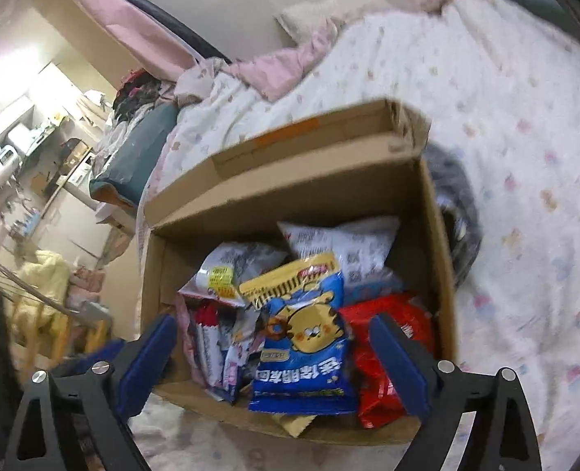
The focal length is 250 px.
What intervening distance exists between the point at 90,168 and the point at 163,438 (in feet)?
9.460

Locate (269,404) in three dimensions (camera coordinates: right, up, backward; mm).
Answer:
(-12, -115, -143)

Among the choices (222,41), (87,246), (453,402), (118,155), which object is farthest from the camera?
(87,246)

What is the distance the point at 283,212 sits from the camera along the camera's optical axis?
22.5 cm

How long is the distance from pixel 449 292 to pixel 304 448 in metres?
0.193

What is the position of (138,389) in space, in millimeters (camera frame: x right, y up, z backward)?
(-51, -52, -62)

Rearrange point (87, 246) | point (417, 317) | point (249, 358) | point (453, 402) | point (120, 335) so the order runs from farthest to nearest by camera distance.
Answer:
point (87, 246) > point (120, 335) > point (249, 358) > point (417, 317) > point (453, 402)

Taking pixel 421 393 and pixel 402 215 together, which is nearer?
pixel 421 393

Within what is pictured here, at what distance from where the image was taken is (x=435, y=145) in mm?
261

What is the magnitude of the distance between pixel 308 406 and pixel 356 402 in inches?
1.23

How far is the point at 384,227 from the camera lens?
8.40 inches

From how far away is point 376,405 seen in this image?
12.1 cm

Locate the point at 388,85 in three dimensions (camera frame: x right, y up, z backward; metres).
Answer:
(0.200, 0.297, -0.407)

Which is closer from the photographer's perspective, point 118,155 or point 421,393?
point 421,393

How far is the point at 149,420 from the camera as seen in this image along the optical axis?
0.255 meters

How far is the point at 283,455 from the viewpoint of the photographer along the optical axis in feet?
0.578

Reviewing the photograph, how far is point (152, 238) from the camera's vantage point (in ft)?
0.838

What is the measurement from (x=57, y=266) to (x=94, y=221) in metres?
0.778

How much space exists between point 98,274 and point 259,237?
2.279m

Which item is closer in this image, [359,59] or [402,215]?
[402,215]

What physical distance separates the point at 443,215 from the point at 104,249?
277.3 cm

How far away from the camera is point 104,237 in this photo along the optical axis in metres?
2.111

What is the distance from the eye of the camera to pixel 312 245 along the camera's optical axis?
0.196 meters
